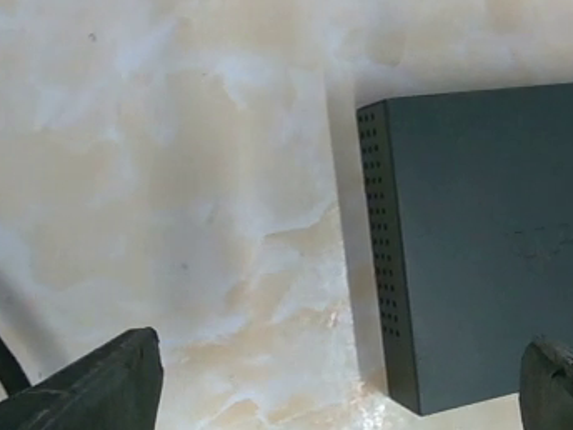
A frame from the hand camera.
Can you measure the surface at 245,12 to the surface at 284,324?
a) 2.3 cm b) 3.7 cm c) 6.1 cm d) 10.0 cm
d) 10.0 cm
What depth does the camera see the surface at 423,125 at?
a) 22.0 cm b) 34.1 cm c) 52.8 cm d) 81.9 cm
a) 22.0 cm
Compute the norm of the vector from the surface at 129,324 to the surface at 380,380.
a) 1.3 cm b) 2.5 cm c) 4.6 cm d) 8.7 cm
d) 8.7 cm
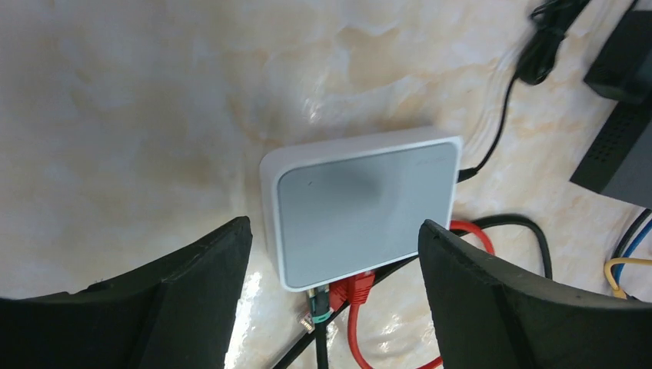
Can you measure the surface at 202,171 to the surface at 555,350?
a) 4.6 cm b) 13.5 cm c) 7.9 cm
b) 13.5 cm
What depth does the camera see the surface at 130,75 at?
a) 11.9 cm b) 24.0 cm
a) 11.9 cm
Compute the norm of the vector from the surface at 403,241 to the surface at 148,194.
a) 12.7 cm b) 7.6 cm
a) 12.7 cm
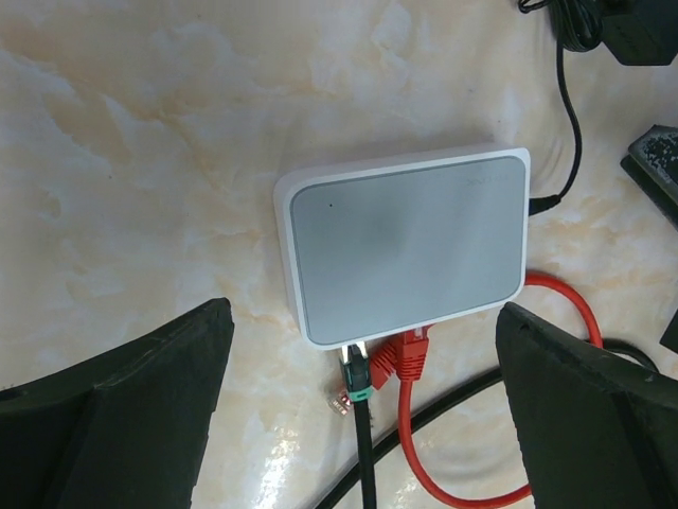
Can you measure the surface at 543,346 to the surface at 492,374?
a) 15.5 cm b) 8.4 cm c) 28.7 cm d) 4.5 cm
a) 15.5 cm
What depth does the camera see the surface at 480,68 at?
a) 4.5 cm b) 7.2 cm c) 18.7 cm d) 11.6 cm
c) 18.7 cm
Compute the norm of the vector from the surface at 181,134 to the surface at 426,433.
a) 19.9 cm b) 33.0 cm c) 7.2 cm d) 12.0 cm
a) 19.9 cm
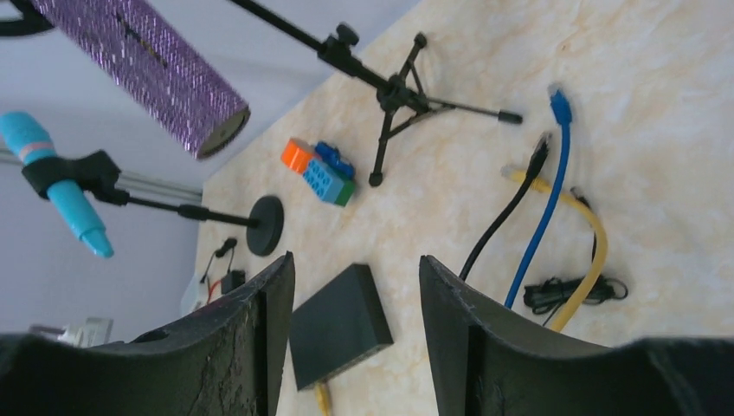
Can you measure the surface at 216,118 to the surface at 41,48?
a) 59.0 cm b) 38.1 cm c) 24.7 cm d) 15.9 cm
a) 59.0 cm
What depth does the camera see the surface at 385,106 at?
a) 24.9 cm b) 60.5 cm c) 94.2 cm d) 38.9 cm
d) 38.9 cm
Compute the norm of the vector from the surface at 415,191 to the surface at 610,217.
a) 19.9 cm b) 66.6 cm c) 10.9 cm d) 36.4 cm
a) 19.9 cm
